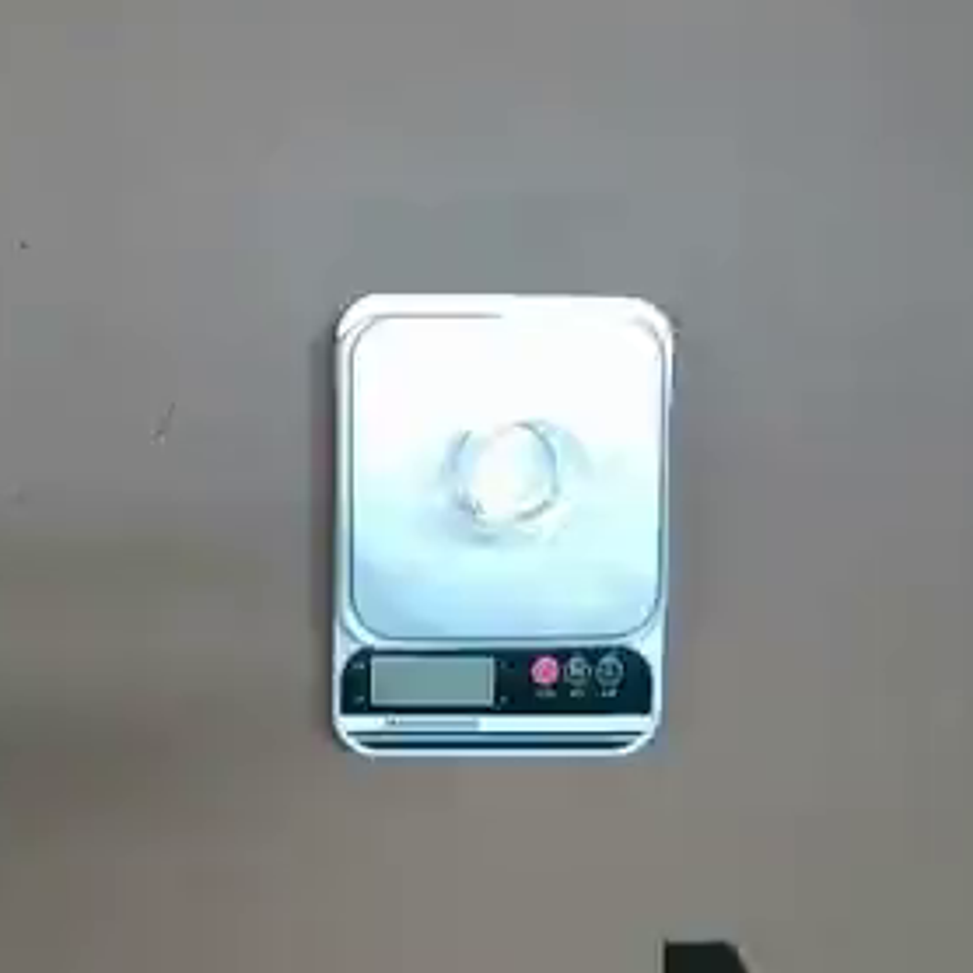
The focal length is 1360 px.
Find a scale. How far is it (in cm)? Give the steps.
Position in the image: (495, 680)
Edges: (498, 749), (504, 297)
Apparent size = √((504 - 498)² + (749 - 297)²) = 452 px
True size ≈ 19.9 cm
Depth = focal length · true size / apparent size = 1360 · 19.9 / 452 = 59.9 cm
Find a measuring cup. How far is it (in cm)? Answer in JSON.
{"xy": [512, 474], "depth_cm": 57.9}
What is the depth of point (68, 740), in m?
0.61
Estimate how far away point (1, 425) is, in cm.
60.0
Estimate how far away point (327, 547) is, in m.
0.61
